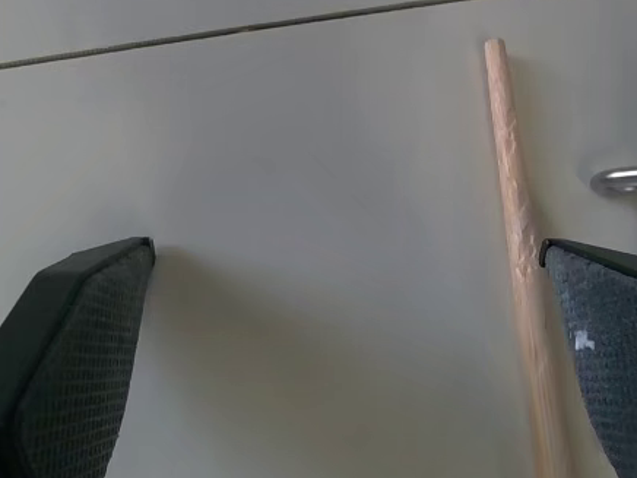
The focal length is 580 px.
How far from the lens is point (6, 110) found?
10.4cm

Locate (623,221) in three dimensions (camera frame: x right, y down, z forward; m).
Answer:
(0.064, -0.004, 0.123)

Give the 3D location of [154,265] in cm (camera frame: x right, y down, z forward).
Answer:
(-3.0, 0.5, 10.4)

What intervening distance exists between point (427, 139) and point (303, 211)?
30 millimetres

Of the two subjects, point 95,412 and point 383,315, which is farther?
point 383,315

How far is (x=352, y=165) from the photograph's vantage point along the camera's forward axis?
114 millimetres

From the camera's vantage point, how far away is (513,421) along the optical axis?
11.3cm

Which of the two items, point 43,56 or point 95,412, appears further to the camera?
point 43,56

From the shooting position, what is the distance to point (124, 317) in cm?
8.7

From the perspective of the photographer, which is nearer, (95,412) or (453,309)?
(95,412)

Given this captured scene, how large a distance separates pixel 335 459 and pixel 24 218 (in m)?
0.070

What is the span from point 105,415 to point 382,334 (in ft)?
0.170

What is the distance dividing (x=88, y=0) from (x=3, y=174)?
0.038m

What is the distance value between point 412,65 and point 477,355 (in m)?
0.060

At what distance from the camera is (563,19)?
127 millimetres

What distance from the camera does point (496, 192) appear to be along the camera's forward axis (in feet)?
0.390

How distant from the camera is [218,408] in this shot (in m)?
0.100

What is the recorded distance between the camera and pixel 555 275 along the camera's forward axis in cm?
10.0

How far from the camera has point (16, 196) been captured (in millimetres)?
101

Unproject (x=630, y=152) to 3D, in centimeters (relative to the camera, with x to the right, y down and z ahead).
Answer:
(6.7, -1.9, 12.5)

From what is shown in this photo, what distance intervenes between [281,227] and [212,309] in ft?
0.065
